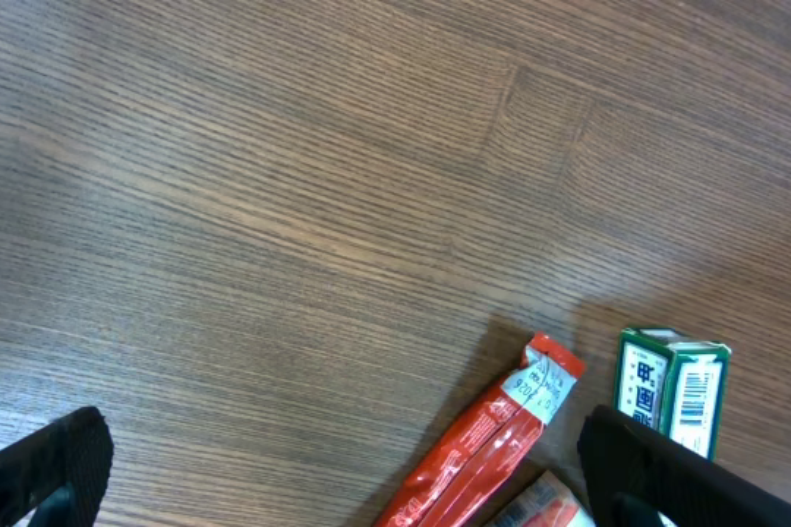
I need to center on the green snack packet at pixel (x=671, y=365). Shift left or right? Right, I think.
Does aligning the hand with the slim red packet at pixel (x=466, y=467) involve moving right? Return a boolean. true
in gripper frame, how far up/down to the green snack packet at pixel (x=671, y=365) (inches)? In the gripper frame, the vertical correction needed to align with the green snack packet at pixel (x=671, y=365) is 1.8 in down.
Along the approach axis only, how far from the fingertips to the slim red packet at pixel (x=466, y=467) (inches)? The slim red packet at pixel (x=466, y=467) is 2.7 in ahead.
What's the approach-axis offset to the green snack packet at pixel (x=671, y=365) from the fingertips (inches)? 3.1 in more.
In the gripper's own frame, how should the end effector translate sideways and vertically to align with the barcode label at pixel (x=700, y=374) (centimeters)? Aligning the claw with the barcode label at pixel (x=700, y=374) in the end effector's frame takes 13.9 cm right and 4.8 cm down.
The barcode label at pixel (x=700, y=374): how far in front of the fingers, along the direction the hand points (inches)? Approximately 3.1 in.
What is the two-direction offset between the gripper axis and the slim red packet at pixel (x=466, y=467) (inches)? Aligning the claw with the slim red packet at pixel (x=466, y=467) in the end effector's frame takes 2.0 in right and 3.6 in down.
